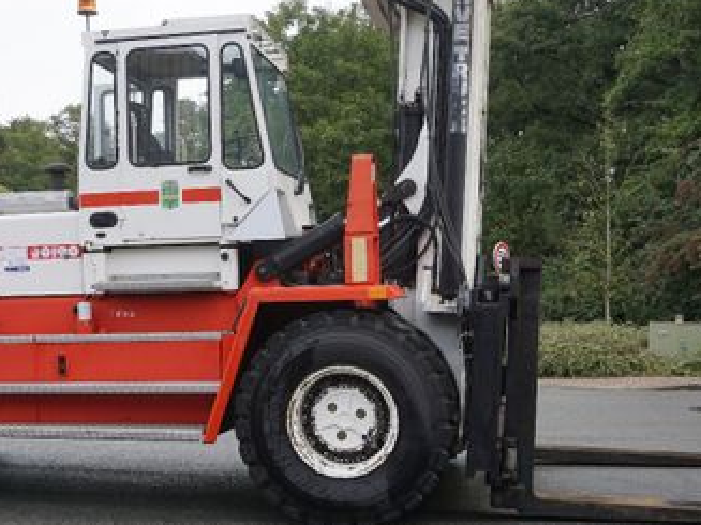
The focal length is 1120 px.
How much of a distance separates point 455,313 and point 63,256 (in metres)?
2.70

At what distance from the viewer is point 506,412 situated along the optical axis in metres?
6.79

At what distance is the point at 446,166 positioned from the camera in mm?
7218

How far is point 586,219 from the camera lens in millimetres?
28119

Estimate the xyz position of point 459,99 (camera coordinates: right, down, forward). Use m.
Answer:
(0.69, -1.03, 7.14)

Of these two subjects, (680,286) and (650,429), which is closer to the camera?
(650,429)

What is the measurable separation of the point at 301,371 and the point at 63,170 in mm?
2565

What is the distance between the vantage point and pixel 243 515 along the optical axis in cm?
718

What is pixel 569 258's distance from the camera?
29.1 meters

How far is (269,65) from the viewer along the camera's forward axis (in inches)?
301

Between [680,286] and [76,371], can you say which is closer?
[76,371]

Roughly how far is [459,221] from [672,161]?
67.1 feet

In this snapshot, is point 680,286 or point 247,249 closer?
point 247,249

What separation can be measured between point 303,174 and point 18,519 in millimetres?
3050

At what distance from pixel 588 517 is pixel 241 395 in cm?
224

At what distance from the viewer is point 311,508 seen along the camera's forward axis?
22.0 feet

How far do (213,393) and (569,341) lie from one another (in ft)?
47.5

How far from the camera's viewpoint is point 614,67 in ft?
108

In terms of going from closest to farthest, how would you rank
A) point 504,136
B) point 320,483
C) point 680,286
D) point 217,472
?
1. point 320,483
2. point 217,472
3. point 680,286
4. point 504,136

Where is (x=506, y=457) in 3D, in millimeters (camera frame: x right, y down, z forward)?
(955, 1194, 6838)

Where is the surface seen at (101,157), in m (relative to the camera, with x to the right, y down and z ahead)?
(-1.64, -0.69, 7.32)

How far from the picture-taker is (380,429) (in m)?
6.64

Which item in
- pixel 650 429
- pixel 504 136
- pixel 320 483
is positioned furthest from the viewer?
pixel 504 136
